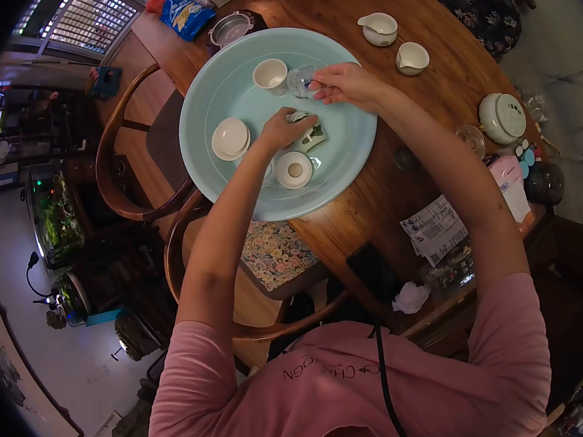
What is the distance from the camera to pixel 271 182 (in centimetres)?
49.1

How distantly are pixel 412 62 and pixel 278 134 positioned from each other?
344 millimetres

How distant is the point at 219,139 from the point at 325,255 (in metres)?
0.38

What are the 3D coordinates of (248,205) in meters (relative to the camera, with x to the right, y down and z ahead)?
(-0.067, -0.019, 0.349)

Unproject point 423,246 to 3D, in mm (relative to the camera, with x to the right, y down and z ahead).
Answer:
(283, 61, 429)

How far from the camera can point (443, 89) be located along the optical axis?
1.349ft

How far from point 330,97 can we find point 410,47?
250 mm

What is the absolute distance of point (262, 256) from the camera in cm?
91.8

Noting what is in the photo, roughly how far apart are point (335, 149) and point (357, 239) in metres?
0.22

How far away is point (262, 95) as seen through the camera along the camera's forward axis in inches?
19.85

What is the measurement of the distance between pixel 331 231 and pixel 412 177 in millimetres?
235

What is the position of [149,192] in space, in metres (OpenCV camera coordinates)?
(-1.074, -0.195, 1.476)

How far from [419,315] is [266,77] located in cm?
73.6

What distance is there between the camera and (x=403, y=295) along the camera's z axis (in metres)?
0.51

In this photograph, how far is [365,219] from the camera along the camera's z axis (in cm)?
52.1

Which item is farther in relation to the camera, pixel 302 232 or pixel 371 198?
pixel 302 232

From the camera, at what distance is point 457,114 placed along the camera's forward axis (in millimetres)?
417

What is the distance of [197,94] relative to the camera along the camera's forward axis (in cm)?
41.1

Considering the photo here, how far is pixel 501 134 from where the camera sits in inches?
13.48
